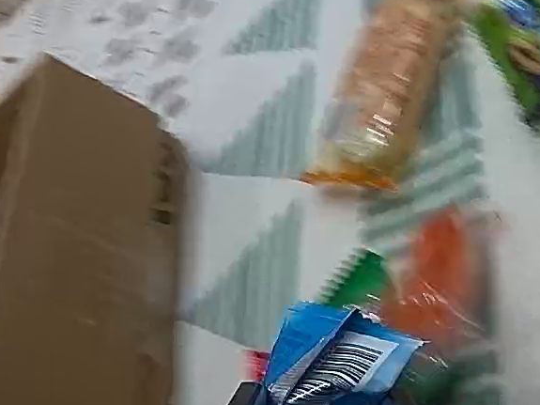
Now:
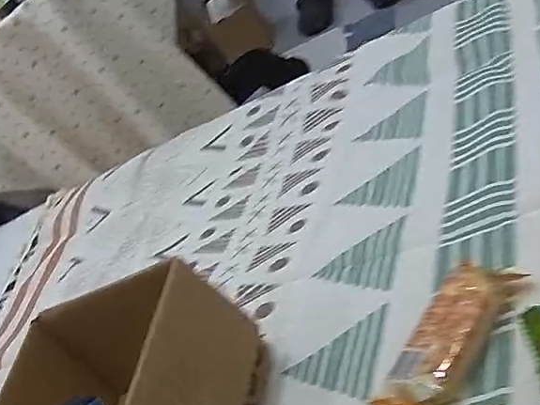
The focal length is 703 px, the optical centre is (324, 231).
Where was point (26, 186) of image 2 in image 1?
out of view
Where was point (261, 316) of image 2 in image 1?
[173, 113]
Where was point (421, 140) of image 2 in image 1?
out of view
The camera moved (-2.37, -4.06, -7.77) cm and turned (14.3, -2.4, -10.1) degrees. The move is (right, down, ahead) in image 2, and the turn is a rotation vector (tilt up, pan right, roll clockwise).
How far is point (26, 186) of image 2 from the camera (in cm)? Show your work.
Same point in image 1: out of view, so can't triangulate
Estimated depth ≈ 111.1 cm
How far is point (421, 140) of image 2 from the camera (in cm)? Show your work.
Same point in image 1: out of view, so can't triangulate
Estimated depth ≈ 55.2 cm
